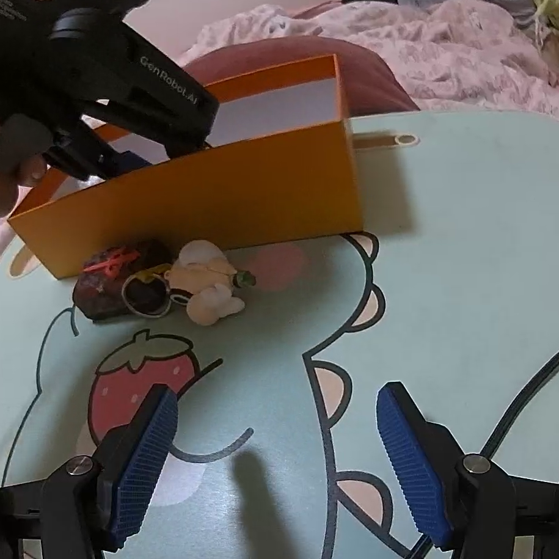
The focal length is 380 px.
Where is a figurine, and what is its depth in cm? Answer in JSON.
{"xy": [203, 280], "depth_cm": 17.3}
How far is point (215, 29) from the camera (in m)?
0.785
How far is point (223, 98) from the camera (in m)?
0.271
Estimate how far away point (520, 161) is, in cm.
20.2
